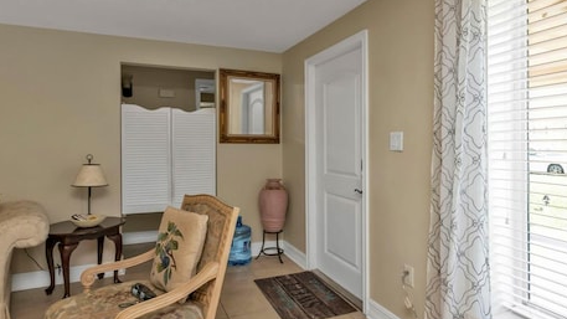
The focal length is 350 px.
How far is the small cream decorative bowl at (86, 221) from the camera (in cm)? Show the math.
Edge pixels: (70, 220), (105, 219)
True span ≈ 29.4 cm
Apparent span = √((105 - 70)² + (220 - 219)²) = 35 px
Depth = focal length · true span / apparent span = 350 · 29.4 / 35 = 294.0 cm
